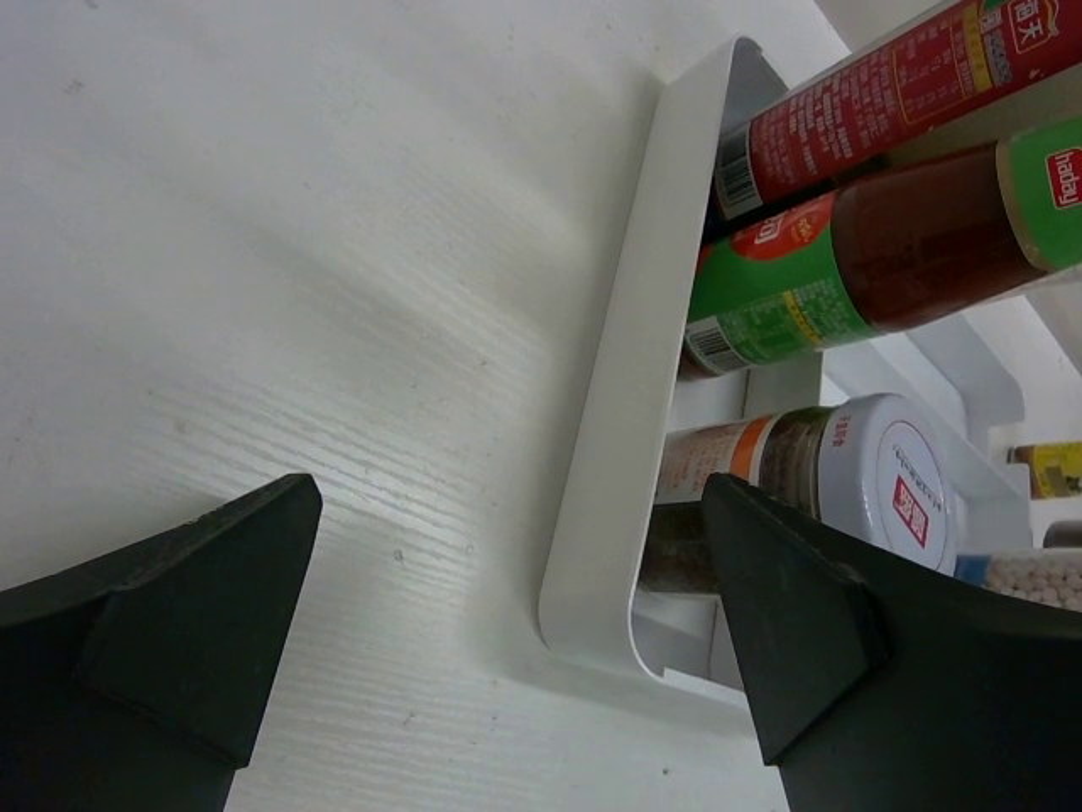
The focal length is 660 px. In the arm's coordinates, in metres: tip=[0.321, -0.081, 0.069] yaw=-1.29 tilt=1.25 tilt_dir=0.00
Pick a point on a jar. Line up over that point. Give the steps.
Jar: pixel (854, 464)
Spot straight below the gripper: (390, 512)
Error right in the image ~ 0.083 m
Error up in the image ~ 0.009 m
Image right, in the arm's axes = (cos(yaw), sin(yaw)) = (cos(-1.29), sin(-1.29)) = (0.277, -0.961)
Image up, in the arm's axes = (-sin(yaw), cos(yaw)) = (0.961, 0.277)
Move = error right * image right + error up * image up = 0.083 * (0.277, -0.961) + 0.009 * (0.961, 0.277) = (0.032, -0.077) m
New position = tip + move = (0.321, -0.081) + (0.032, -0.077) = (0.353, -0.158) m
Length of the move = sqrt(0.032**2 + (-0.077)**2) = 0.083 m
Lined up before the move (within 0.02 m)? 0.083 >= 0.02, so no
